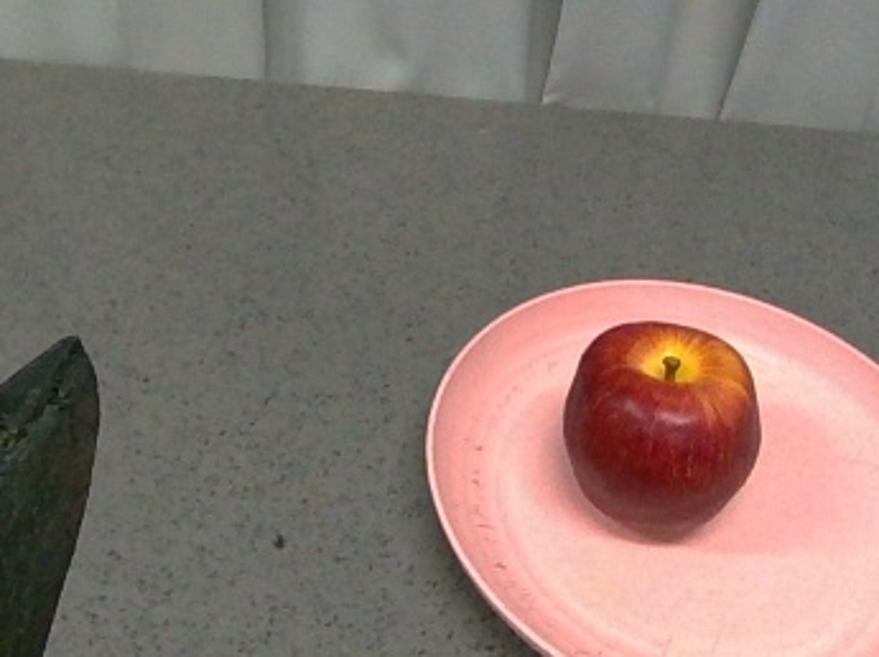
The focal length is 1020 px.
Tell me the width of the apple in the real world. 7.4 centimeters
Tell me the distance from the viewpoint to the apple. 37.5 centimeters
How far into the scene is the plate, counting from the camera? 40.0 centimeters
